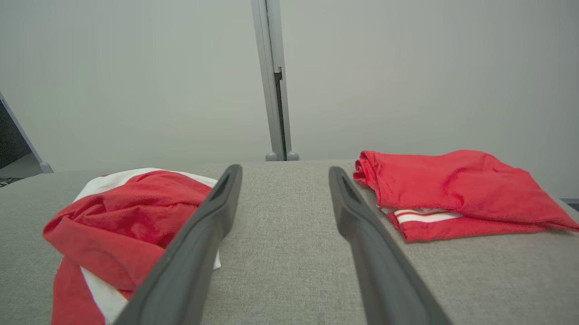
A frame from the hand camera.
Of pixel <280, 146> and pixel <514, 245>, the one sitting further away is pixel <280, 146>.
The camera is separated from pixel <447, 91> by 56.6 centimeters.
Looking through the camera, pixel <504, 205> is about 22.8 centimeters away.
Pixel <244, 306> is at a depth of 18.2 centimeters.
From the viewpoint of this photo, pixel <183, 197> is 19.0 centimeters away.
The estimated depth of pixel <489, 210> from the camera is 22.6 centimeters.
